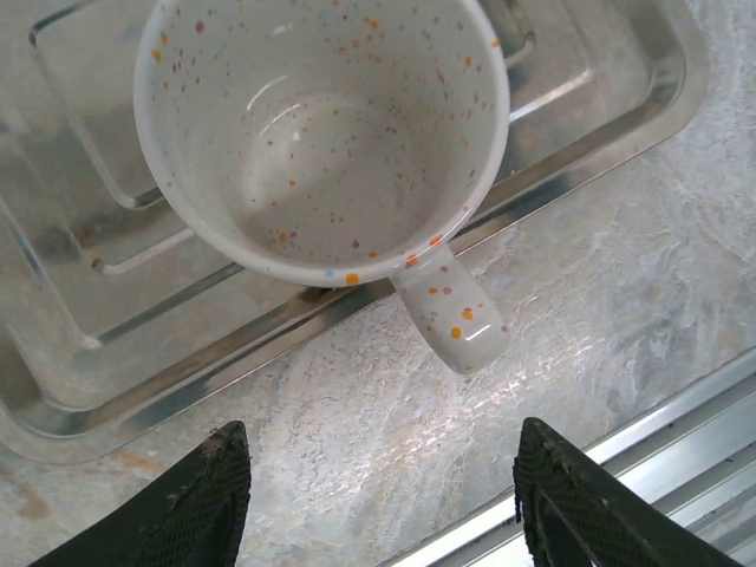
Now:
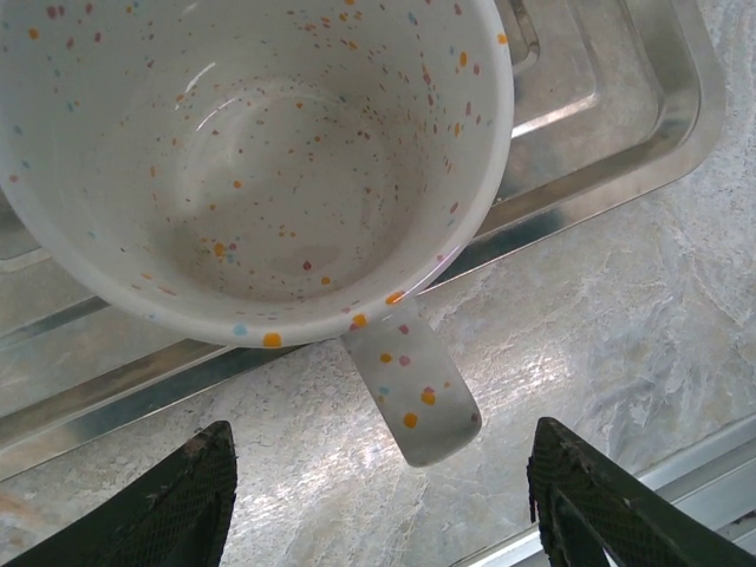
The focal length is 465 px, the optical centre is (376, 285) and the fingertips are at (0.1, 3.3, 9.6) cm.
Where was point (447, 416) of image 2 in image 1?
[483, 328]
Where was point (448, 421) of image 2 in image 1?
[484, 331]
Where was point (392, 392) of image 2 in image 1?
[440, 314]
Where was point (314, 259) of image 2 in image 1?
[361, 238]
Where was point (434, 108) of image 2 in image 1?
[449, 100]
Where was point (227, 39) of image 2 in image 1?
[277, 66]
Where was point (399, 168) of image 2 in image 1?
[424, 153]
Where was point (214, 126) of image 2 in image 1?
[268, 138]
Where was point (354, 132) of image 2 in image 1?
[383, 129]
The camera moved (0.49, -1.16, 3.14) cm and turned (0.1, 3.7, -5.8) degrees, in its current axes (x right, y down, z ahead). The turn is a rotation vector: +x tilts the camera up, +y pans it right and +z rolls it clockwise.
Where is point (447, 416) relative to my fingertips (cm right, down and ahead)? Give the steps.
Match in image 1: (483, 328)
Lens distortion: small
Without the rotation = (483, 328) rotated by (-0.1, -3.7, 5.8) degrees = (447, 337)
Shift in y = 337 - 416 = -79 px
Pixels from centre = 337 - 285 = 52 px
Depth = (focal length × move down - pixels from centre × move ahead) / shift = (465 × (-1.16) - 52 × 3.14) / (-79) = (-539.4 - 163.28) / (-79) = -702.68 / (-79) = 8.9 cm
Right of the camera = (x - centre x) × depth / focal length = (447 - 376) × 8.9 / 465 = 1.4 cm
Down from the camera = (y - centre y) × depth / focal length = (416 - 285) × 8.9 / 465 = 2.5 cm
From the fingertips = (right, down, depth) - fingertips = (1.4, 2.5, 8.9) - (0.1, 3.3, 9.6) = (1.3, -0.8, -0.7) cm
Is that point where the fingertips would close? yes
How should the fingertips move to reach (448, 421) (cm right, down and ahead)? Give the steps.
Match in image 1: (484, 331)
Lens distortion: small
Without the rotation = (484, 331) rotated by (-0.1, -3.7, 5.8) degrees = (448, 340)
Shift in y = 340 - 421 = -81 px
Pixels from centre = 340 - 285 = 55 px
Depth = (focal length × move down - pixels from centre × move ahead) / shift = (465 × (-1.16) - 55 × 3.14) / (-81) = (-539.4 - 172.7) / (-81) = -712.1 / (-81) = 8.8 cm
Right of the camera = (x - centre x) × depth / focal length = (448 - 376) × 8.8 / 465 = 1.4 cm
Down from the camera = (y - centre y) × depth / focal length = (421 - 285) × 8.8 / 465 = 2.6 cm
From the fingertips = (right, down, depth) - fingertips = (1.4, 2.6, 8.8) - (0.1, 3.3, 9.6) = (1.3, -0.7, -0.8) cm
Is that point where the fingertips would close? yes
